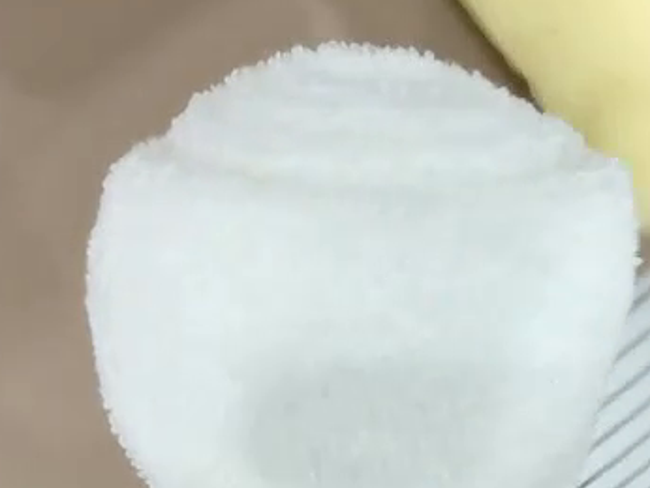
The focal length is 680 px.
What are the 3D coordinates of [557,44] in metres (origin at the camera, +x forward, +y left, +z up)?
(0.222, -0.080, 0.071)

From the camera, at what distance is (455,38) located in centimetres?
26.9

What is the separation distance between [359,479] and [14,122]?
235mm

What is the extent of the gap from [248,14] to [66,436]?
0.666 feet

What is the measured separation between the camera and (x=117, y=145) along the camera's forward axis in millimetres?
263

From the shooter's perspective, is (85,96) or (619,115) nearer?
(619,115)

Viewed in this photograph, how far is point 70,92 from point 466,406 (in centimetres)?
22.9

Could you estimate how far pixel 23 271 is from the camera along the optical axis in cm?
27.1

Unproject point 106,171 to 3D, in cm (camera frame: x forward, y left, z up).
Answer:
(26.6, 8.8, 3.0)

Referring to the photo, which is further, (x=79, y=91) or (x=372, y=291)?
(x=79, y=91)

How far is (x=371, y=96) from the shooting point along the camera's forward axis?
8.6cm

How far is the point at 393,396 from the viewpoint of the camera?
0.075m

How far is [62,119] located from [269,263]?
214mm

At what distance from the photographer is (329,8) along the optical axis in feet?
0.852

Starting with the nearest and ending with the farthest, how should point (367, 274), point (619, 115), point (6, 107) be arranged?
point (367, 274)
point (619, 115)
point (6, 107)

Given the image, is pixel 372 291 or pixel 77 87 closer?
pixel 372 291

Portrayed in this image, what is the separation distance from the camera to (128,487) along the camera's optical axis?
0.304 metres

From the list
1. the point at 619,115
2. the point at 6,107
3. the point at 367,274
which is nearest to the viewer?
the point at 367,274

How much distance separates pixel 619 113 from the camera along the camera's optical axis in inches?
8.86

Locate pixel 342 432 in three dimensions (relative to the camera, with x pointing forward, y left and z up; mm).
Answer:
(75, -2, -21)

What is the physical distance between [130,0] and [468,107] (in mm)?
204

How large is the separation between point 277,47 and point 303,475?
21.3cm

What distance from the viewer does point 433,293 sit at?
0.074m
